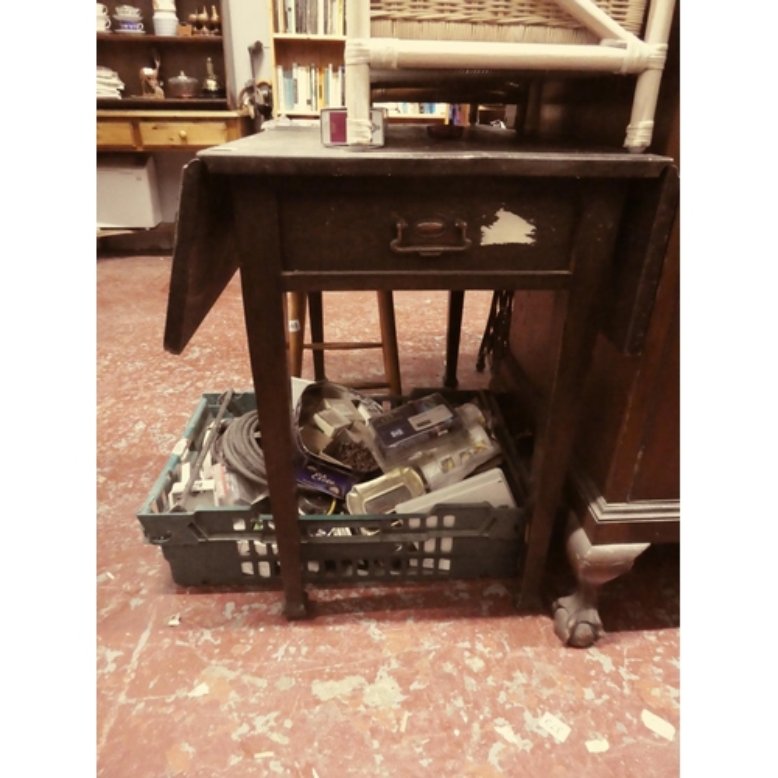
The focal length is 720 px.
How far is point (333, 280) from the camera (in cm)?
87.2
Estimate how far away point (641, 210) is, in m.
0.858
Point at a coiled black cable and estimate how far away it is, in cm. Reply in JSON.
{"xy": [245, 448], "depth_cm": 119.8}
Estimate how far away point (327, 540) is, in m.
1.089
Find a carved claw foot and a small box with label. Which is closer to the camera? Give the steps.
Carved claw foot: at (590, 582), depth ≈ 103.8 cm
Small box with label: at (413, 425), depth ≈ 125.5 cm
Comparison: 103.8 < 125.5
Closer: carved claw foot
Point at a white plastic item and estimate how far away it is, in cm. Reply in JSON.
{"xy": [466, 494], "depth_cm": 113.1}
